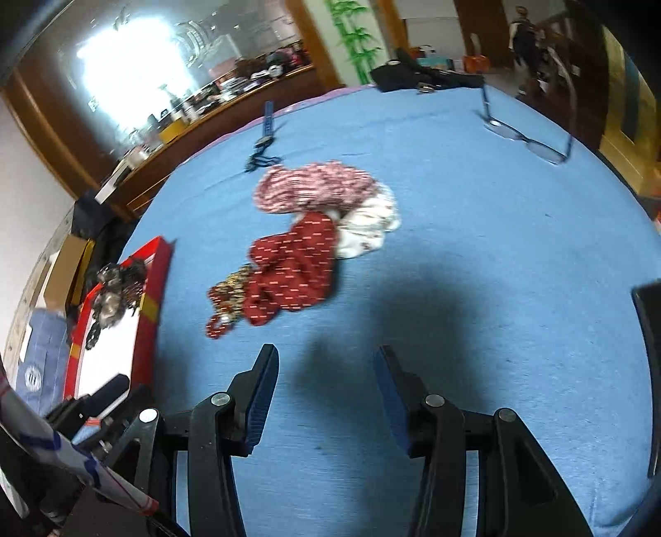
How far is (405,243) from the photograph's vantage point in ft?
0.648

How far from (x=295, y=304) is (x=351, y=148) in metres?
0.251

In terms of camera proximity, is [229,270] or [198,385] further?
[229,270]

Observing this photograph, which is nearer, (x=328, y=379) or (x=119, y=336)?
(x=328, y=379)

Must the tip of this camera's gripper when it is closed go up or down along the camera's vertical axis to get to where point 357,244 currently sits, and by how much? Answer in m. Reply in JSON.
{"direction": "up", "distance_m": 0.068}

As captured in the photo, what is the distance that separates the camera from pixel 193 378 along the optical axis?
7.76 inches

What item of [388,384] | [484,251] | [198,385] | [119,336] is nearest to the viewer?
[388,384]

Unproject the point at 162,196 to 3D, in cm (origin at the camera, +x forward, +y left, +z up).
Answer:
(53.3, 42.6, 23.1)

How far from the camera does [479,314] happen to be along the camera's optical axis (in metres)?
0.145

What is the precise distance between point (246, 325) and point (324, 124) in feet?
1.268

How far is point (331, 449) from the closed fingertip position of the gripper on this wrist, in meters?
0.065

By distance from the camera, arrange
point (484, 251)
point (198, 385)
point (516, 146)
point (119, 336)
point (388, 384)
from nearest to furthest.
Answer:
point (388, 384) → point (484, 251) → point (198, 385) → point (516, 146) → point (119, 336)

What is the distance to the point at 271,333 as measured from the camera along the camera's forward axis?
0.639ft

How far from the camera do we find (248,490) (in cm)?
13.0

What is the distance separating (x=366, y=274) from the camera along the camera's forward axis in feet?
0.637

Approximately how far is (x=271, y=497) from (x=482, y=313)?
0.620 ft

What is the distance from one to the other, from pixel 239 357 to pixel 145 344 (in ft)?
0.441

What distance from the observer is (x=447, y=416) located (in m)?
0.065

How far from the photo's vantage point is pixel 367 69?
653 millimetres

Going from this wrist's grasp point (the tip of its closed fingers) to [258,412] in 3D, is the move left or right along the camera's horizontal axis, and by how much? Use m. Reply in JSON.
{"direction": "left", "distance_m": 0.024}

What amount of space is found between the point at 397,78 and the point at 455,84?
0.423ft

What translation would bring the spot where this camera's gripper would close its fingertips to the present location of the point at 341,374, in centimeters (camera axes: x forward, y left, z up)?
(3.0, -0.9, -2.2)

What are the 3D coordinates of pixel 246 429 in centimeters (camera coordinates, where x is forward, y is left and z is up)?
(6.5, 2.4, -4.4)

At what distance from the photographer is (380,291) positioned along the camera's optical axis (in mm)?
182

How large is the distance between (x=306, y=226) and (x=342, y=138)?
24.3 cm

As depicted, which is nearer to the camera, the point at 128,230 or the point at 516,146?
the point at 516,146

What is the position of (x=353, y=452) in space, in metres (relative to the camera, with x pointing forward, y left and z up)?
(0.128, -0.016, -0.100)
